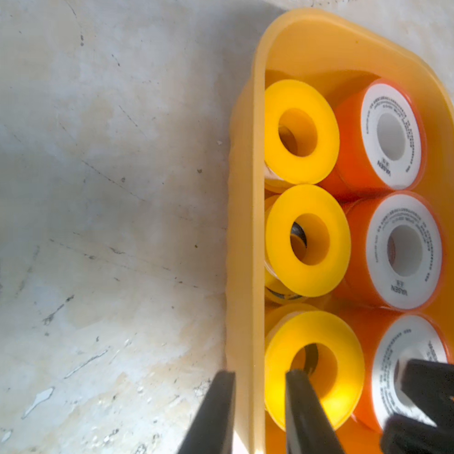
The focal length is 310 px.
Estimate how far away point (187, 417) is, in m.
0.173
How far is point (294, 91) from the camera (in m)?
0.175
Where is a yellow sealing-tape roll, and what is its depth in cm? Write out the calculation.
Location: (302, 138)
Edge pixels: (302, 81), (302, 183)
Span in the image = 183 - 81 = 102 px
True span ≈ 5.7 cm
Depth = focal length · true span / span in the image = 310 · 5.7 / 102 = 17.3 cm
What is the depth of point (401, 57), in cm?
20.3
